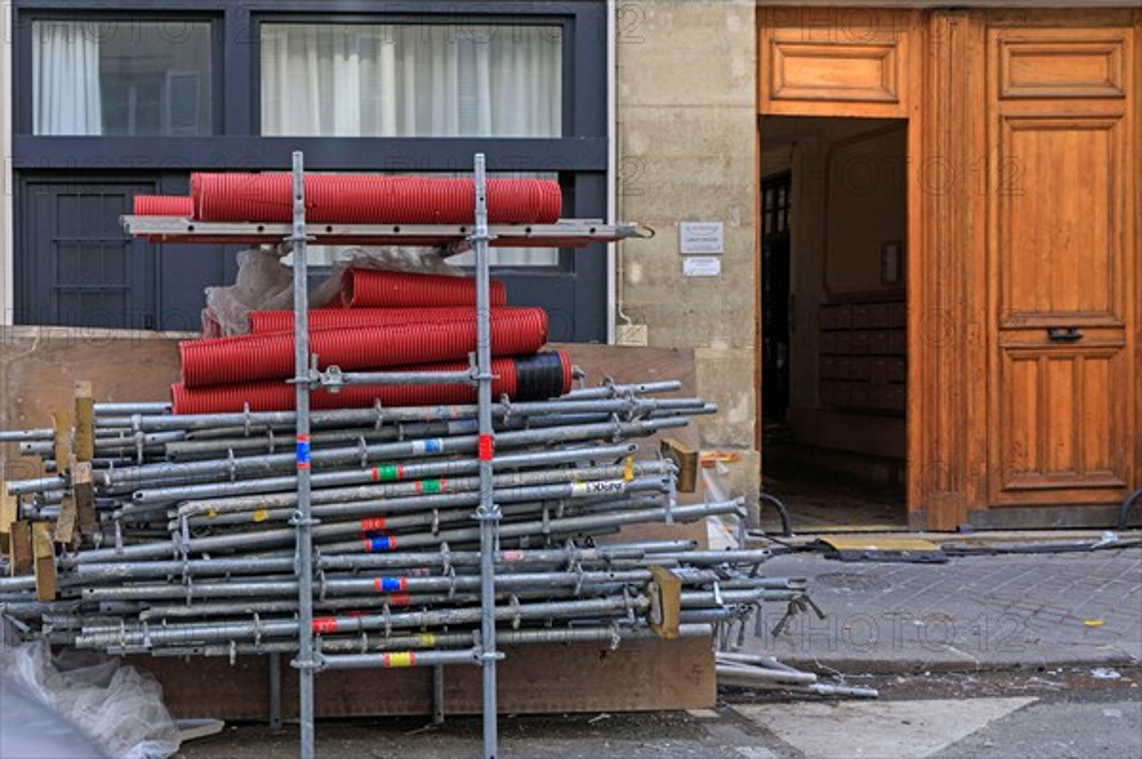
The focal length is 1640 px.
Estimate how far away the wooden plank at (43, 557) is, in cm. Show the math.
Edges: (40, 522), (47, 601)
Real size ≈ 28.5 cm
Apparent size = sqrt((47 - 40)^2 + (601 - 522)^2) = 79 px
Depth = focal length * real size / apparent size = 1640 * 28.5 / 79 = 591.6 cm
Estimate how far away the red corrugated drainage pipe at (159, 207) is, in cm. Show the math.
Edges: (132, 204), (192, 207)
Real size ≈ 27.3 cm
Apparent size = sqrt((192 - 132)^2 + (207 - 204)^2) = 60 px
Depth = focal length * real size / apparent size = 1640 * 27.3 / 60 = 746.2 cm
